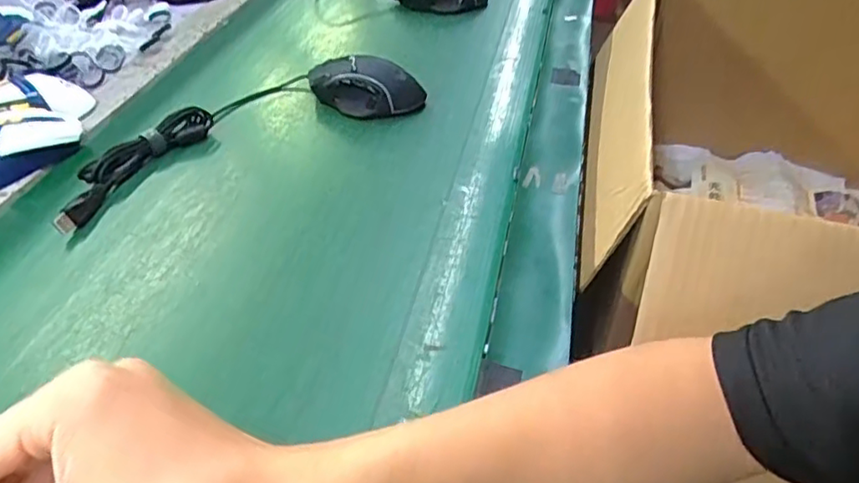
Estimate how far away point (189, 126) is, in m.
0.538
